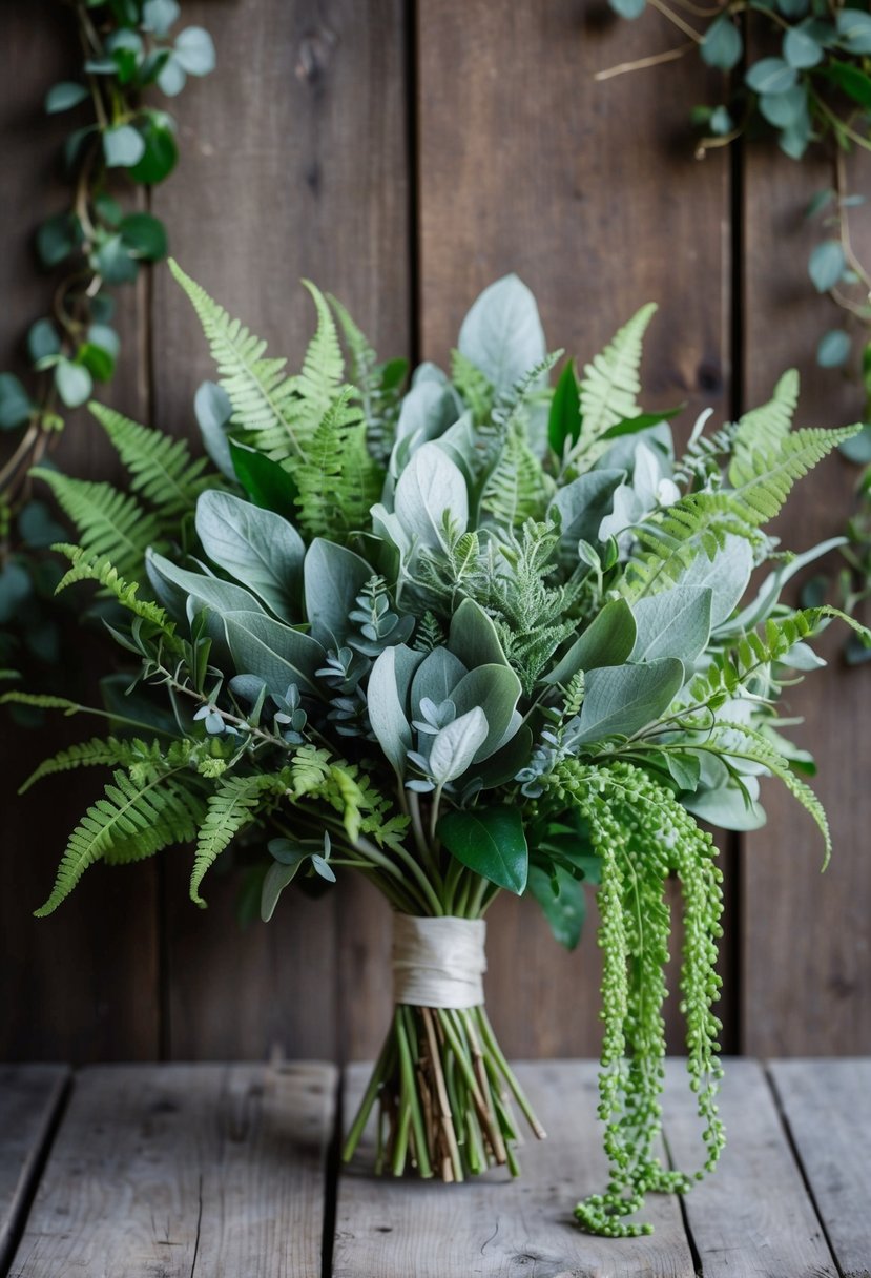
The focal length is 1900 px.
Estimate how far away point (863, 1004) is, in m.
1.272
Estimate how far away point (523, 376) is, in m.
1.134
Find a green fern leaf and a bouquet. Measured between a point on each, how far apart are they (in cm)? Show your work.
Green fern leaf: pixel (126, 828), depth ≈ 100.0 cm
Bouquet: pixel (452, 686), depth ≈ 99.5 cm
Offset in the image plane ≈ 18.7 cm
Depth offset = 100.0 − 99.5 = 0.5 cm
Straight-line distance = √(offset in the image plane² + depth offset²) = √(18.7² + 0.5²) = 18.7 cm
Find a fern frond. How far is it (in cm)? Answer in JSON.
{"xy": [726, 510], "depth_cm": 100.3}
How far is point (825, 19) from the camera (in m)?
1.191
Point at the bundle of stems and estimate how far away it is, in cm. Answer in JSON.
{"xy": [442, 1098], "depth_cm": 106.6}
